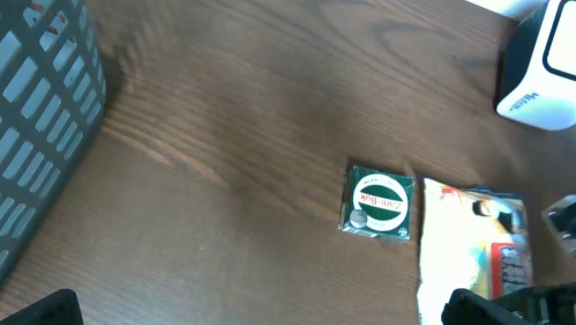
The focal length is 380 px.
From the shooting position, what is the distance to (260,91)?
416mm

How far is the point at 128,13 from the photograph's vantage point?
0.42 m

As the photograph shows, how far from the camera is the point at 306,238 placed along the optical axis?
373 millimetres

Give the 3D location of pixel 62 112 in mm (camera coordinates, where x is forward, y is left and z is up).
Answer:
(262, 164, 36)

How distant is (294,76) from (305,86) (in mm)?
16

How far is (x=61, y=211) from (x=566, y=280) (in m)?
0.52

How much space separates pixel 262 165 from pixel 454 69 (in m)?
0.27

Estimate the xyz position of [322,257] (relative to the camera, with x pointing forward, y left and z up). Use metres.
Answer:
(0.370, -0.033, -0.094)

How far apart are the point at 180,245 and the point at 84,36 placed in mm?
196

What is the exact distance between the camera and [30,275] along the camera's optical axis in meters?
0.31

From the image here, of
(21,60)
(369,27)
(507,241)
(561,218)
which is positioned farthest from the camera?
(369,27)

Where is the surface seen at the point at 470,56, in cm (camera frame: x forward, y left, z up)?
(48.5, -22.4, 13.1)

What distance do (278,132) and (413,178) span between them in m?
0.15

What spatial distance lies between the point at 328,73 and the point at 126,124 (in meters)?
0.23

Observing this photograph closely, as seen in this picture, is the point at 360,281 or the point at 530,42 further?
the point at 530,42

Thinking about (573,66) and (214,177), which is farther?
(573,66)

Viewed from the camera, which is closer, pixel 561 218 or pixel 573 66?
pixel 561 218

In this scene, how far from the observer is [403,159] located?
1.383 ft

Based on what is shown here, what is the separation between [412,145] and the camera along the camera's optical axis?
0.43 meters

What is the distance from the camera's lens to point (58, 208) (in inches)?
13.23

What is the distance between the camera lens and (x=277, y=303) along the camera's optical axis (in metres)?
0.35

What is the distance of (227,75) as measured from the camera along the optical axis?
0.42m

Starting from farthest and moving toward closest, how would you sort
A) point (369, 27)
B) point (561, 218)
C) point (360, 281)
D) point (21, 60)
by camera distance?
point (369, 27) > point (360, 281) > point (561, 218) > point (21, 60)
